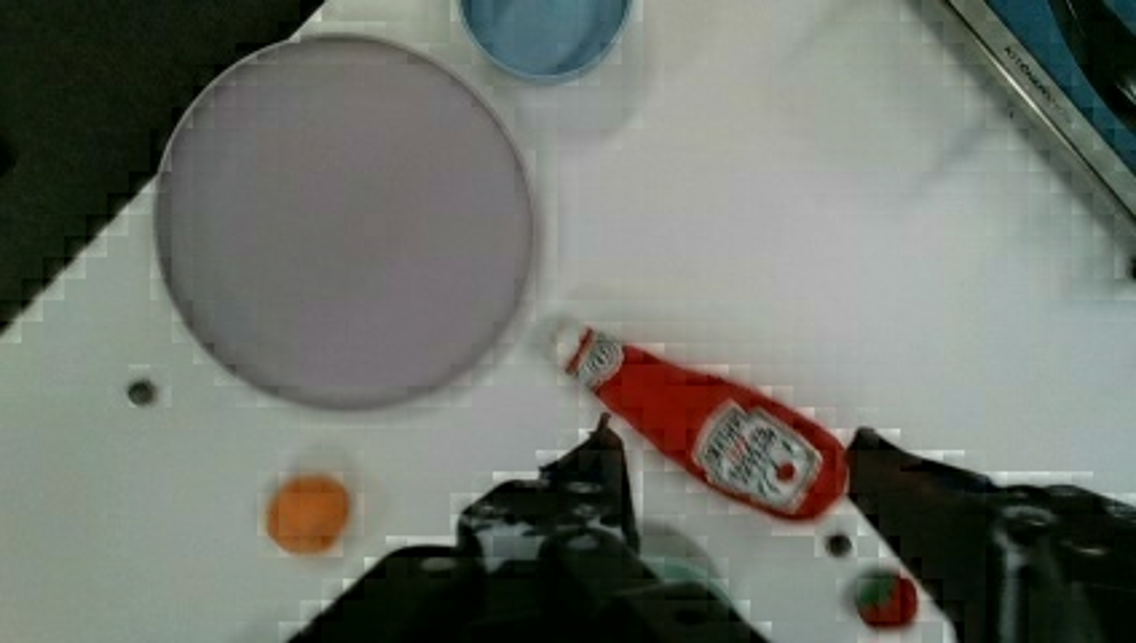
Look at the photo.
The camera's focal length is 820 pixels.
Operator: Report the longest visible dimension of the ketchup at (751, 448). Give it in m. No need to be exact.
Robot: Approx. 0.20m.
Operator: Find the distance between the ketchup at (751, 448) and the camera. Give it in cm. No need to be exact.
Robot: Approx. 50cm.
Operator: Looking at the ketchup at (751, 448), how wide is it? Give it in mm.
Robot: Approx. 57mm.
